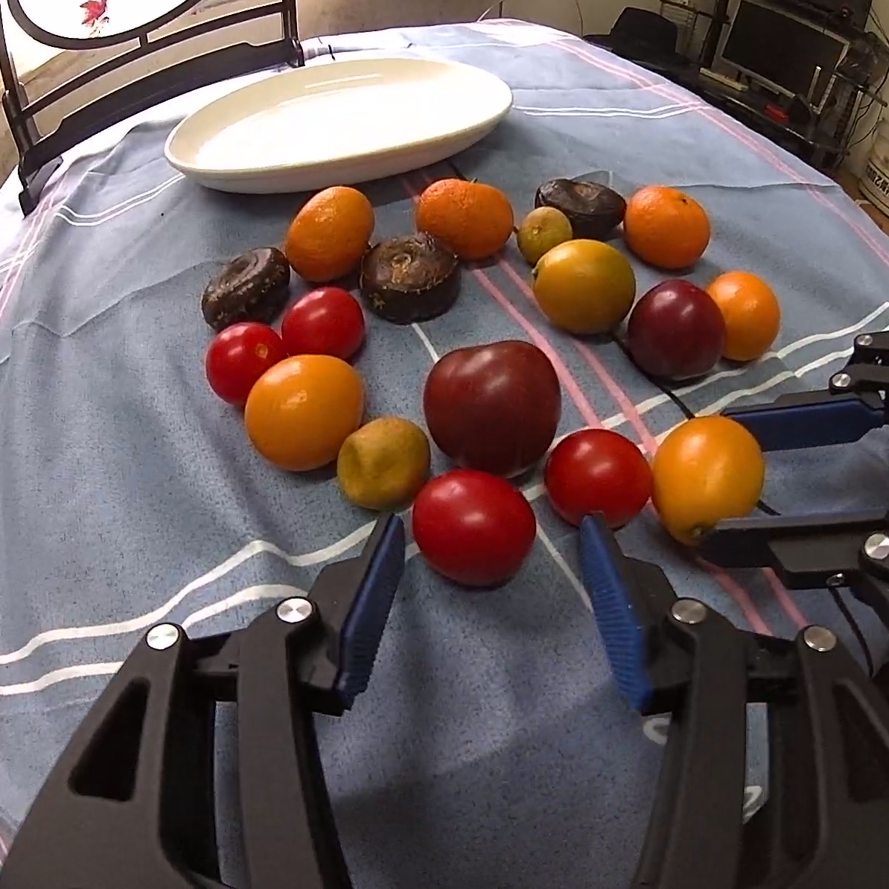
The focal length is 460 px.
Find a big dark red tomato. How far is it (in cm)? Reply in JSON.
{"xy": [493, 406], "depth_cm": 11.9}
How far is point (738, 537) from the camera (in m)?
0.101
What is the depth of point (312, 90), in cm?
31.7
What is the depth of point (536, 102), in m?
0.357
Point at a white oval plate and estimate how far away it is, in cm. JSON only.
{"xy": [342, 125], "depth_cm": 28.4}
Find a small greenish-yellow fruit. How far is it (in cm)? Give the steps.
Pixel: (384, 462)
Edges: (336, 463), (430, 463)
Span in the image = 430 - 336 = 94 px
Physical span ≈ 2.6 cm
Depth = focal length * physical span / span in the image = 460 * 2.6 / 94 = 12.7 cm
